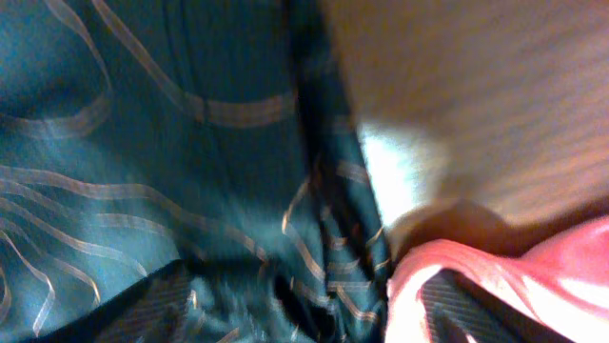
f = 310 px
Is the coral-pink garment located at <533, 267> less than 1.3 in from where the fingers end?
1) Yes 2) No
2)
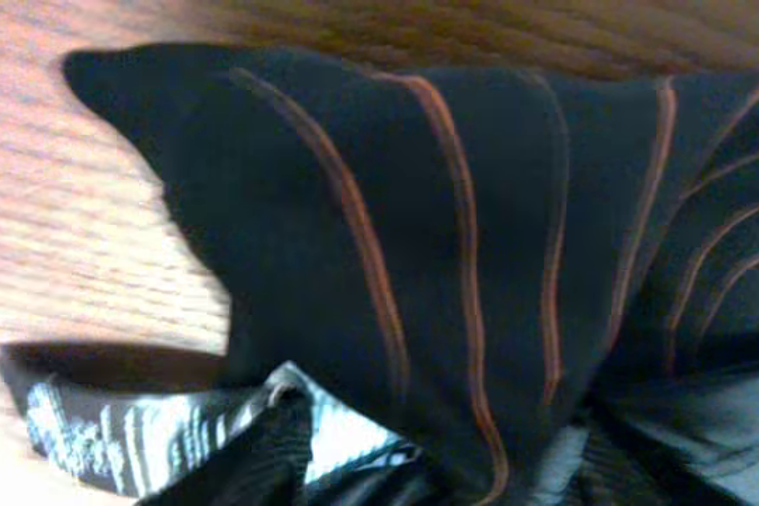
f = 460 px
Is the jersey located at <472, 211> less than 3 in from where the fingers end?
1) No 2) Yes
2)
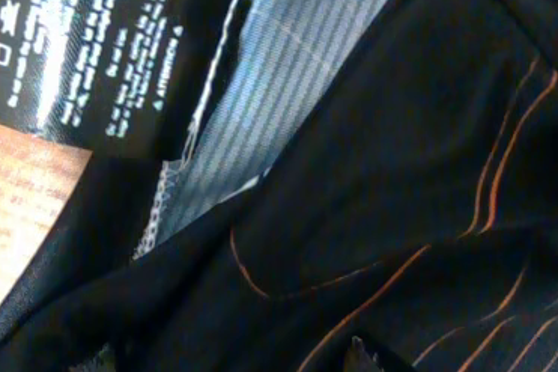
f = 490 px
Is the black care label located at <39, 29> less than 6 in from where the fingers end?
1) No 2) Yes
2)
